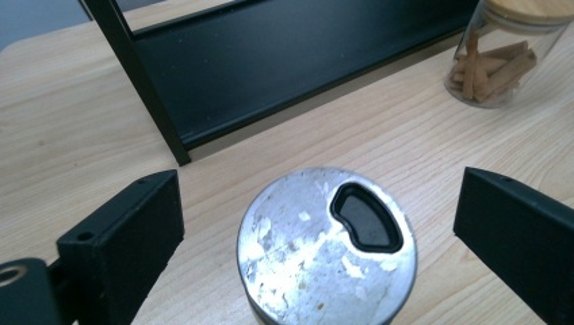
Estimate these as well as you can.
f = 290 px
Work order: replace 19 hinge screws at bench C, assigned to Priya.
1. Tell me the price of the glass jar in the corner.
I can't tell its price from the photo.
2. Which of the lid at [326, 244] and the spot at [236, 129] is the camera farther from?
the spot at [236, 129]
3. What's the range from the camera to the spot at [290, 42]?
31.6 centimeters
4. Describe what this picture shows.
A scuffed, round silver object with a black recess on top sits between two dark gripper fingers on a light wooden surface, with a black frame and a glass jar of brown sticks behind it.
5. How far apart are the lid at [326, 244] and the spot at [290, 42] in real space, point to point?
27.9 centimeters
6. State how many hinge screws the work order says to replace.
19 hinge screws
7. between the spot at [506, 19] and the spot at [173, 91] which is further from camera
the spot at [173, 91]
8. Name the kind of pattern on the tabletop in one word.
Woodgrain
